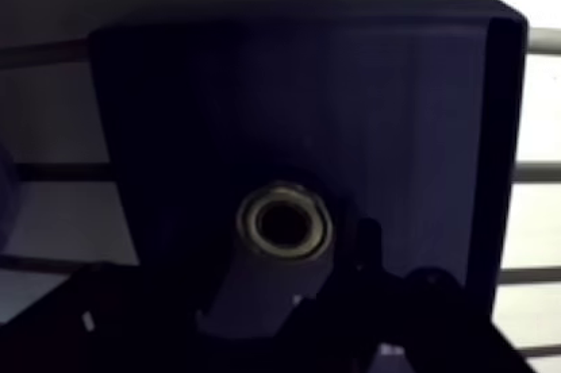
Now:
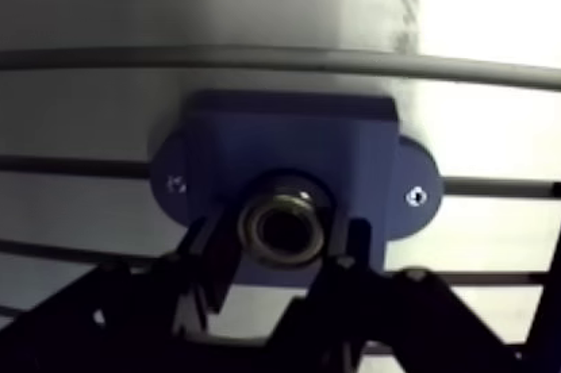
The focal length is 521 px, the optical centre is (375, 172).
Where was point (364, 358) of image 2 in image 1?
hidden
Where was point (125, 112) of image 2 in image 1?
out of view
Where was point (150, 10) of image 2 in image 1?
out of view
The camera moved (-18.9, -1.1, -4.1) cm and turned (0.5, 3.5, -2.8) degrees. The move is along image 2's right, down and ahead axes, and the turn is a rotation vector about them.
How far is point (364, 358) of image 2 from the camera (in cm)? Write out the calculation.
Match in image 1: hidden, so can't triangulate
Depth by eye ≈ 26.2 cm
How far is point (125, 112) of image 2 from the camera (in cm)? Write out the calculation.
Match in image 1: out of view, so can't triangulate
Depth by eye ≈ 19.3 cm
